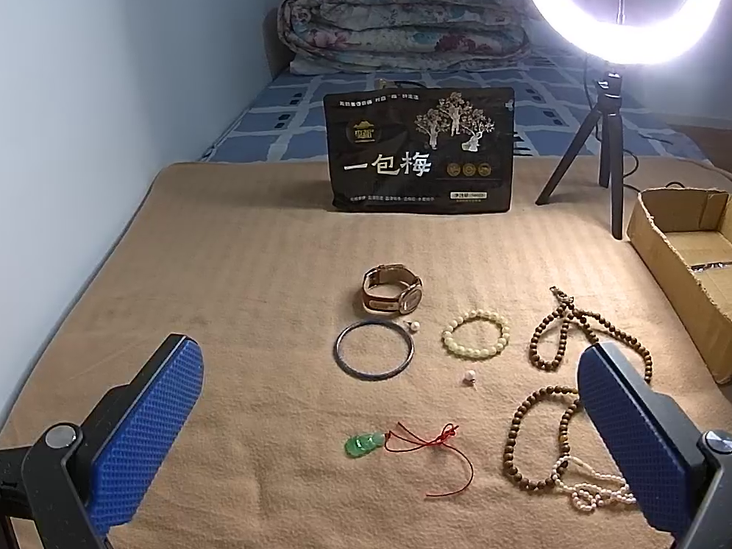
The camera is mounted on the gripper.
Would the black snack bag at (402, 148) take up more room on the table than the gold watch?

yes

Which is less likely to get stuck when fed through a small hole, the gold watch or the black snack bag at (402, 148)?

the gold watch

